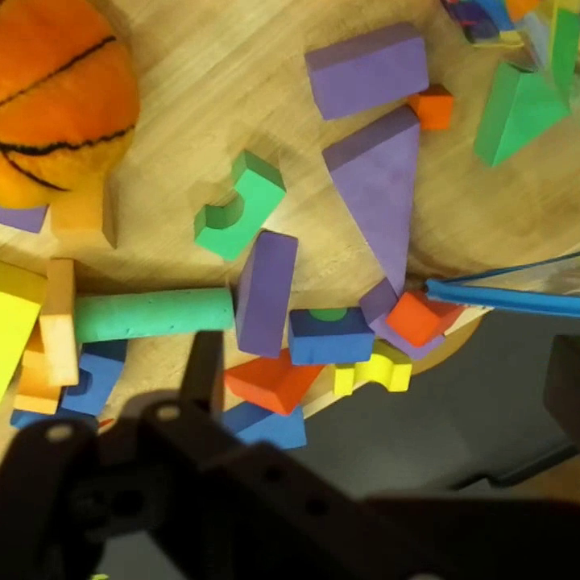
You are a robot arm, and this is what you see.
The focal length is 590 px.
[request] Sweeping the orange plush ball away from the wooden block at (366, 71) means moving it which way in the image, left or right?
Options: right | left
[reply] left
[request] Passing an item from the spot of the wooden block at (366, 71) to the spot of the orange plush ball, which image direction does it move: right or left?
Options: right | left
[reply] left
